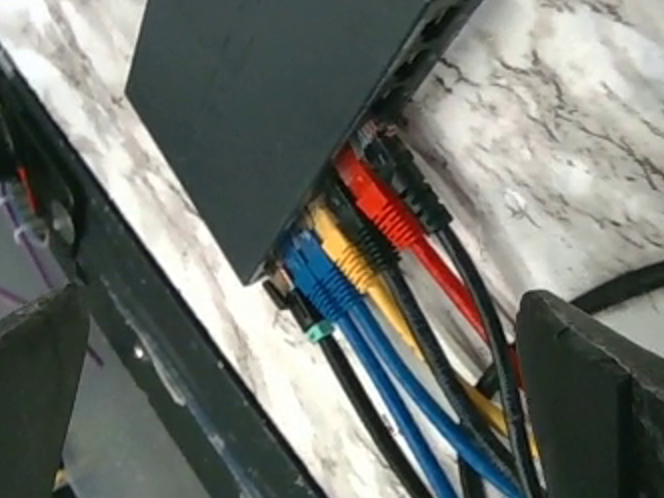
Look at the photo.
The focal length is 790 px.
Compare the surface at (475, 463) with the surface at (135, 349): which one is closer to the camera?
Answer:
The surface at (475, 463).
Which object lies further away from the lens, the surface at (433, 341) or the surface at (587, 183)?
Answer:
The surface at (433, 341).
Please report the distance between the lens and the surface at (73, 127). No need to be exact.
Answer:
0.47 m.
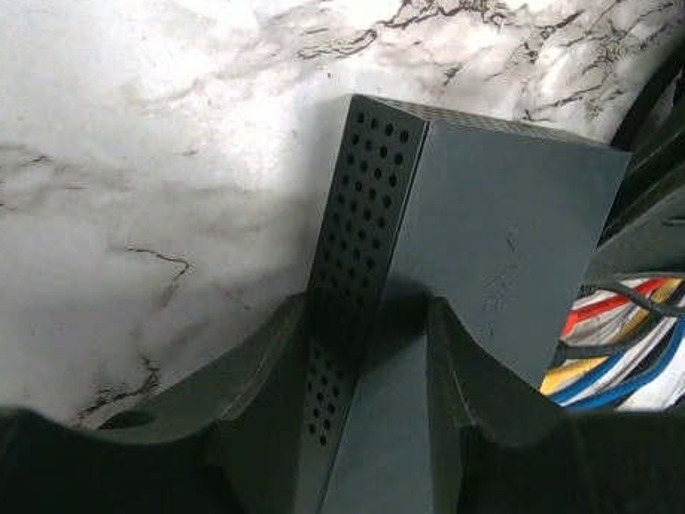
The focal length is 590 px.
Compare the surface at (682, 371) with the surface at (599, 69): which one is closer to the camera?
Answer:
The surface at (599, 69).
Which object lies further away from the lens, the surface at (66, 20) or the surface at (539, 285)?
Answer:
The surface at (539, 285).
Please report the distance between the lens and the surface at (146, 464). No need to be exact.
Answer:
0.05 m.
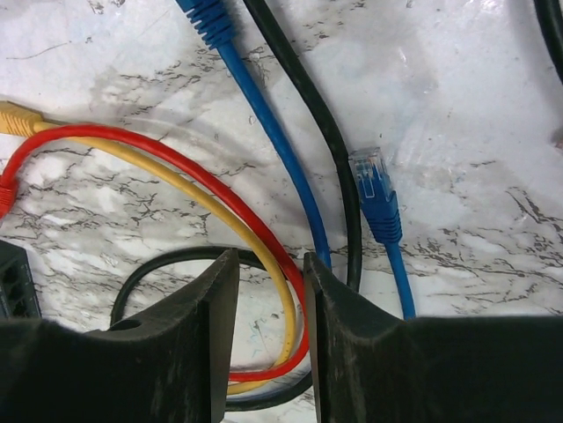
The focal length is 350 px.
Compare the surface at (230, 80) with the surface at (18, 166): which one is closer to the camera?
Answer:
The surface at (230, 80).
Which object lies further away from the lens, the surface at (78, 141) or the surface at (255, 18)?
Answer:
The surface at (78, 141).
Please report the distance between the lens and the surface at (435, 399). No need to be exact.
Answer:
0.03 m.
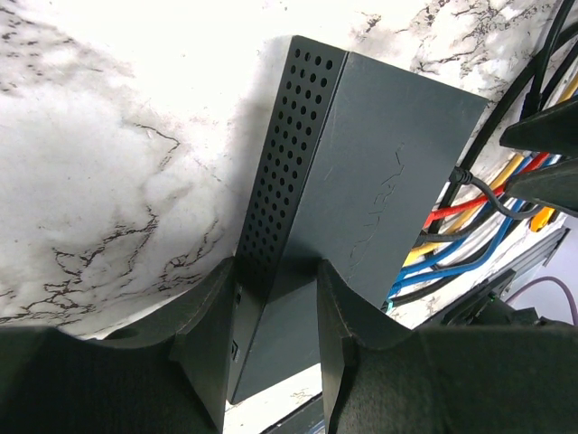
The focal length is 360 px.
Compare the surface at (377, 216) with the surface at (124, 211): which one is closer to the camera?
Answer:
The surface at (124, 211).
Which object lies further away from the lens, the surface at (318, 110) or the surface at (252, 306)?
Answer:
The surface at (252, 306).
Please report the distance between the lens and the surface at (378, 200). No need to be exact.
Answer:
0.15 m.
